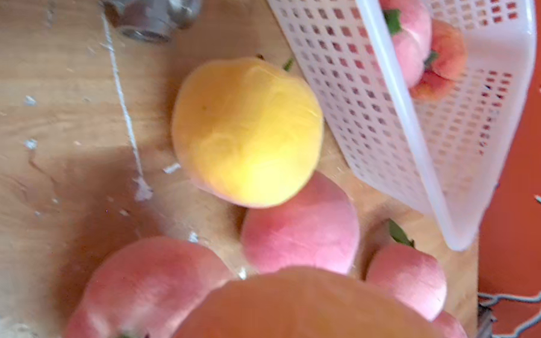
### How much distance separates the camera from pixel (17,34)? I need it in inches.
8.8 in.

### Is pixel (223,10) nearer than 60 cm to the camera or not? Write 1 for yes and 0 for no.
1

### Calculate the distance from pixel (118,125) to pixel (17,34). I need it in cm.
6.6 cm.

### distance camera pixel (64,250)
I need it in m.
0.238 m.

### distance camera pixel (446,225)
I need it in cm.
31.1 cm.

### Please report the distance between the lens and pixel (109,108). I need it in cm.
25.2 cm.

